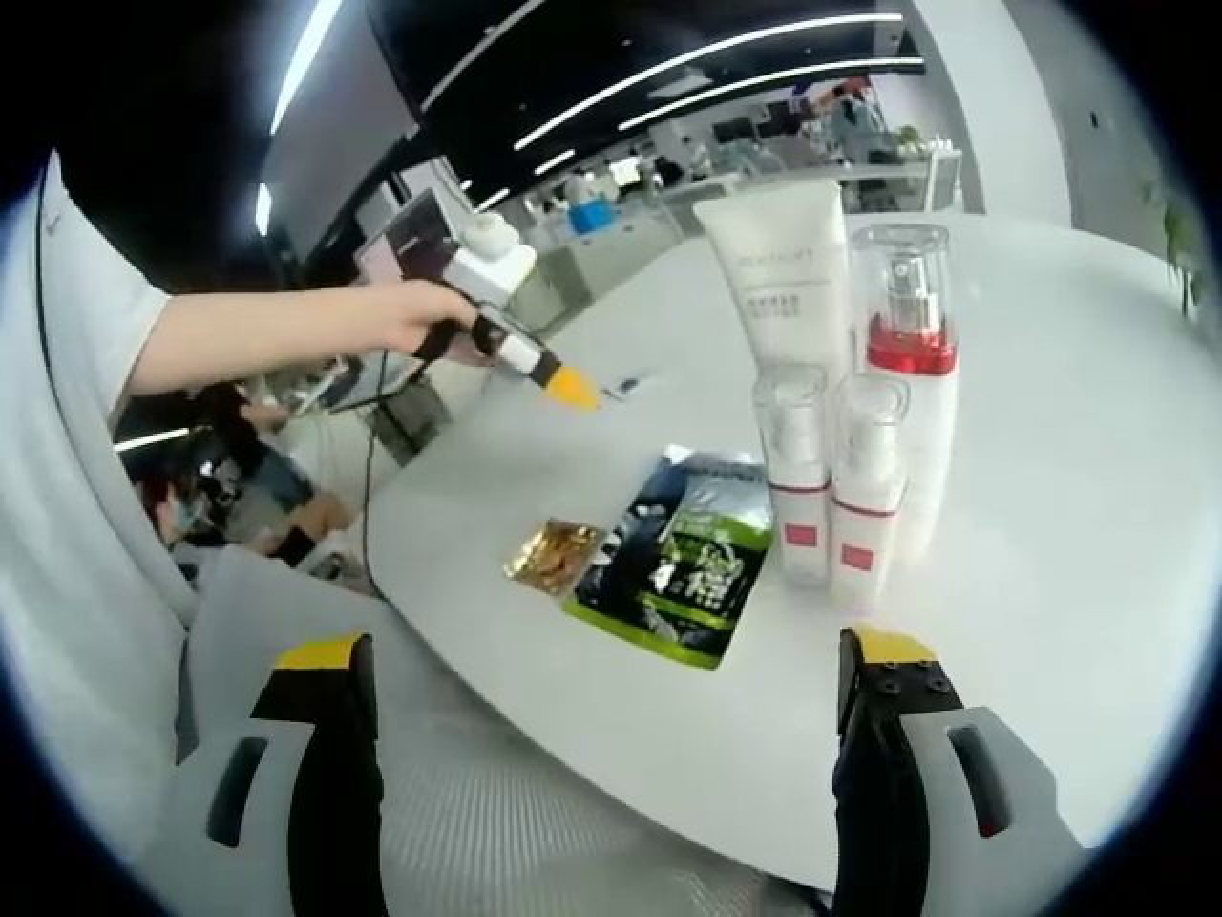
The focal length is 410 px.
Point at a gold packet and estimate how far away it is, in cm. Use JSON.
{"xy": [550, 556], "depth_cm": 30.0}
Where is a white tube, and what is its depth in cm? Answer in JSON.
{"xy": [779, 287], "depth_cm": 13.7}
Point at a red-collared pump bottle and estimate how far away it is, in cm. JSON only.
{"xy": [915, 415], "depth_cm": 12.0}
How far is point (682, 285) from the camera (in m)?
0.714
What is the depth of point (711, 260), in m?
0.793
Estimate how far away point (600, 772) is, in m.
0.159
